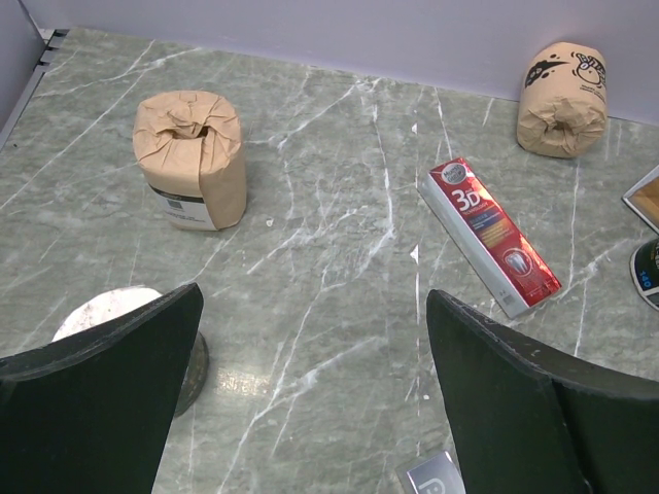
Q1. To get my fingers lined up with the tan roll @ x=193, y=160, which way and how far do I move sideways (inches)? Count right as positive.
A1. -4.7

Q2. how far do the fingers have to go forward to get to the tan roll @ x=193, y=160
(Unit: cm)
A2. 20.9

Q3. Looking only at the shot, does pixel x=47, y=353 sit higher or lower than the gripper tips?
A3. lower

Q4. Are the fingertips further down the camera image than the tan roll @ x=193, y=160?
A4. yes

